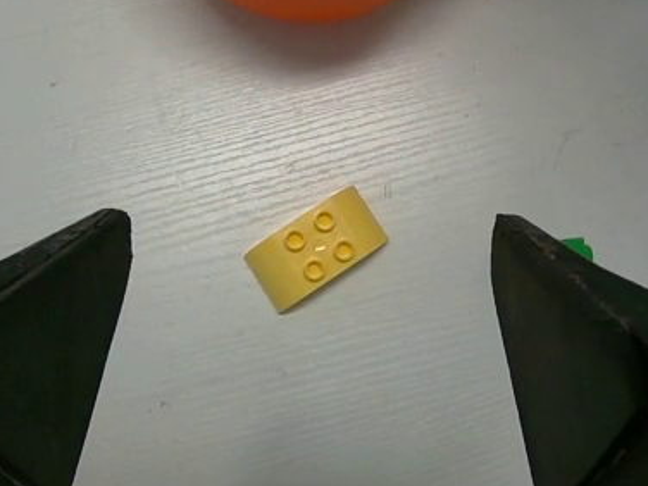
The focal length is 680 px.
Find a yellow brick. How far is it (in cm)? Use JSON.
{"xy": [338, 233], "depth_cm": 31.1}
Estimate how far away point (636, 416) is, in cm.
7.6
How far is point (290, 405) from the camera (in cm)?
31.1
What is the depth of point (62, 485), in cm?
11.5
